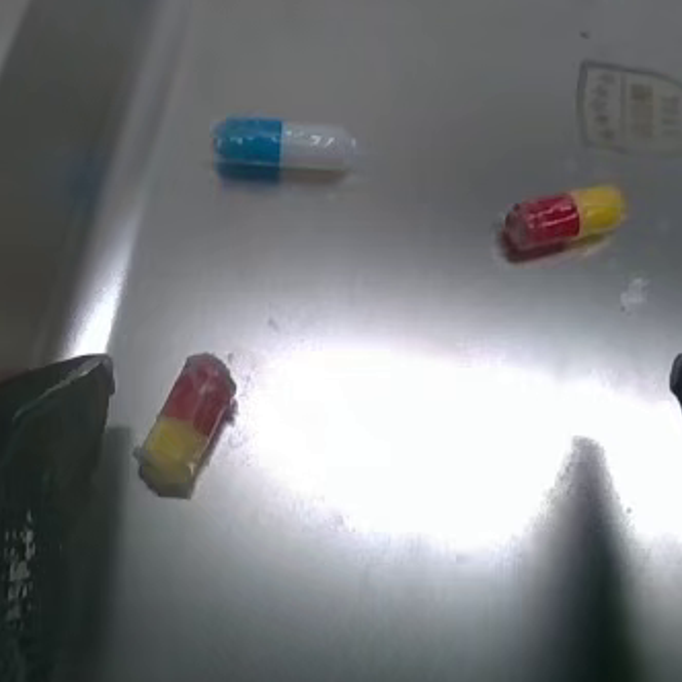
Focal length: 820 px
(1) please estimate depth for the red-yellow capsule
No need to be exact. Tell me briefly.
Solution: I'd say 4 inches.
